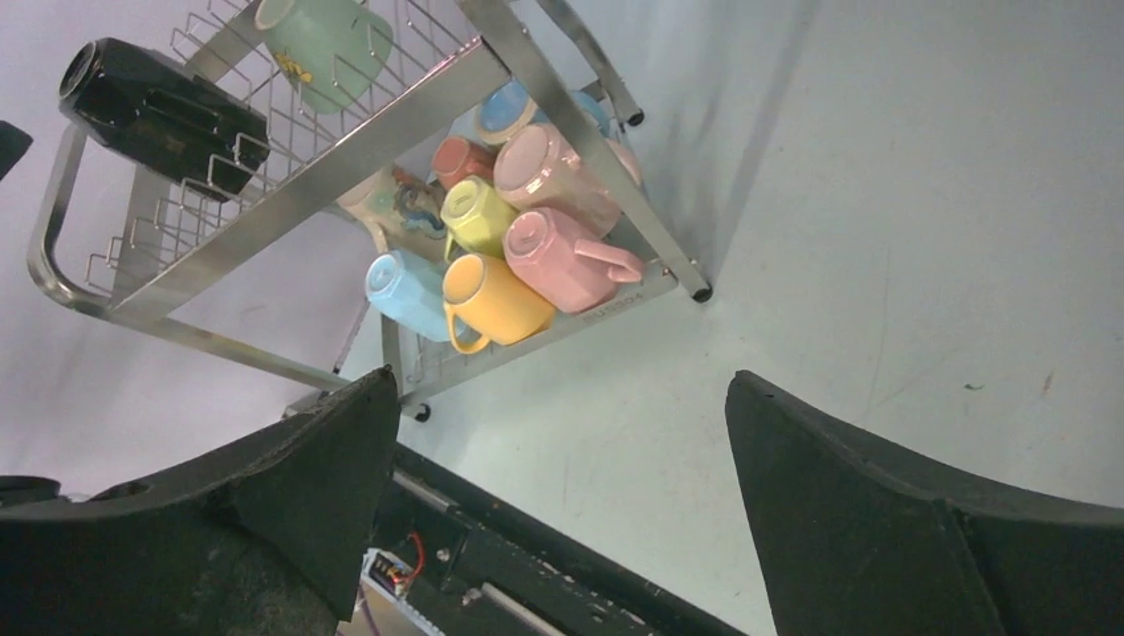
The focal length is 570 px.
The camera is separated from the black cup by 39.4 cm.
The real-world width of the black cup is close to 7.2 cm.
